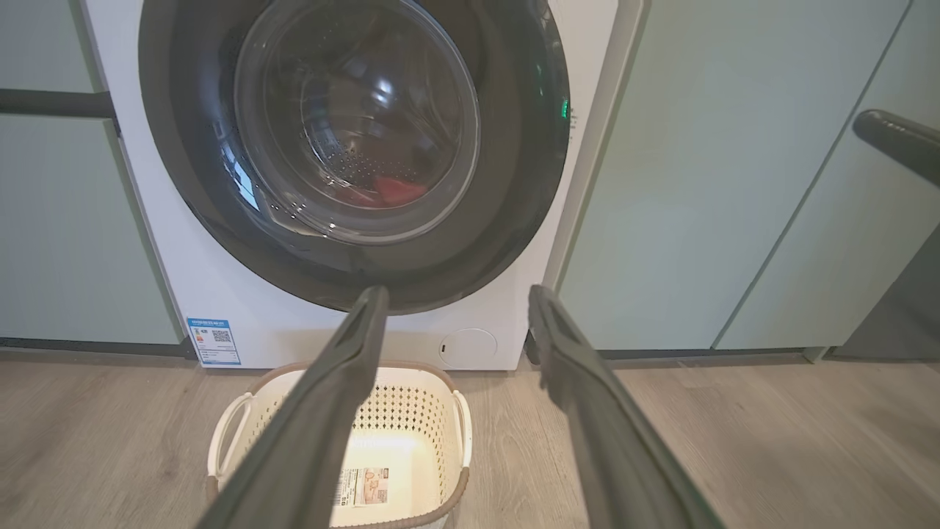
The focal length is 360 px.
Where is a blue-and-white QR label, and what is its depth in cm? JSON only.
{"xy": [214, 342], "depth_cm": 62.8}
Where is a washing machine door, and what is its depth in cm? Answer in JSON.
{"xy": [514, 192], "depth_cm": 48.5}
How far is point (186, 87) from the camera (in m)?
0.39
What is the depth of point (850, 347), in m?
0.90
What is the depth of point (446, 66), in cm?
43.1
